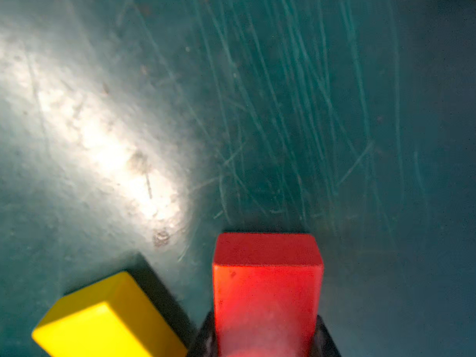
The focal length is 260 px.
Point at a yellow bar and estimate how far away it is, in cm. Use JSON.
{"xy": [103, 332], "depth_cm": 8.2}
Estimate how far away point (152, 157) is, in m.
0.075
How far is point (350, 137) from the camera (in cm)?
7.4
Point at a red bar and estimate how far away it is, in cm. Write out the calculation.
Location: (268, 269)
Opposite edges: (215, 323), (315, 323)
Size in pixels = 315 - 215 = 100 px
Real size ~ 2.8 cm
Depth = focal length * real size / size in pixels = 260 * 2.8 / 100 = 7.3 cm
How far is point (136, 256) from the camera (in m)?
0.087
